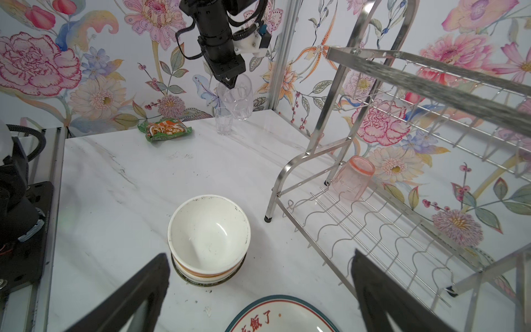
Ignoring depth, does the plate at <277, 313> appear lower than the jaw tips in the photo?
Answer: yes
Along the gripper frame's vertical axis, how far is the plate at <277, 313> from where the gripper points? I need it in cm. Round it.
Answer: 23 down
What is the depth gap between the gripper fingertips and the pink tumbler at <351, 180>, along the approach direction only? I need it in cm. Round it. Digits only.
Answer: 29
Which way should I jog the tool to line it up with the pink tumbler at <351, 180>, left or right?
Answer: right
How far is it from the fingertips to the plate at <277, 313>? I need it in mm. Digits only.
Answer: 246
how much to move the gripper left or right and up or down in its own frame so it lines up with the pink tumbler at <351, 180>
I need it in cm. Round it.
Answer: 21 to the right and 15 down
